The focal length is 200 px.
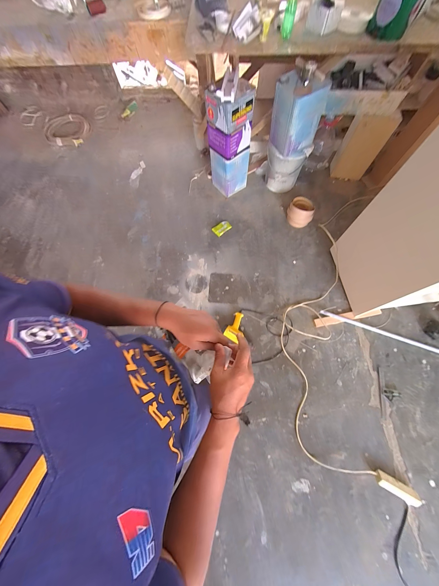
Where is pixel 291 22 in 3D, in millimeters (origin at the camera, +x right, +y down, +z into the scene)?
(403, -1504, 1128)

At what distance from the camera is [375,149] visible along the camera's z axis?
172.0 centimetres

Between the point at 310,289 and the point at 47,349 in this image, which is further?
the point at 310,289

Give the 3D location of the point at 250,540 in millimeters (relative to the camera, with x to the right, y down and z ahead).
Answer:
(161, 1287, 1054)

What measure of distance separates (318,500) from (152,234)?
2.051 m

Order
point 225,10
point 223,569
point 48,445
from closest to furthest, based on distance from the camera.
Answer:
point 48,445 < point 223,569 < point 225,10

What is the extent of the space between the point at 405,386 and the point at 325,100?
187.0cm

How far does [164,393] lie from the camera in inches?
12.81

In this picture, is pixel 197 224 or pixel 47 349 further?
pixel 197 224

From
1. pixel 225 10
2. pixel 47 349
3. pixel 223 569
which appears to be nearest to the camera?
pixel 47 349

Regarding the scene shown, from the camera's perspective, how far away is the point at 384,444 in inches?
46.02

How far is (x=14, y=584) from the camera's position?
10.9cm

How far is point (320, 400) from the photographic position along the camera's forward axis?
1.260m

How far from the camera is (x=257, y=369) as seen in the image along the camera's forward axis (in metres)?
1.316

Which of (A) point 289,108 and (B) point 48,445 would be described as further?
(A) point 289,108

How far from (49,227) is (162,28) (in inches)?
66.77

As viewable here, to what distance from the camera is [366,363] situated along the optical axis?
1320mm

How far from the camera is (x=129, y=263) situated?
1.648m

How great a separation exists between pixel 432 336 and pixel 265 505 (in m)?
1.487

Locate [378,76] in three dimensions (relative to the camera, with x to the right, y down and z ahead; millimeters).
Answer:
(1027, -1400, 1313)

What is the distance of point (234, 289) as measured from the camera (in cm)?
153.0

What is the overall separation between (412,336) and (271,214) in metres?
1.347

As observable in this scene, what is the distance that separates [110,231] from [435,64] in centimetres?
245.2
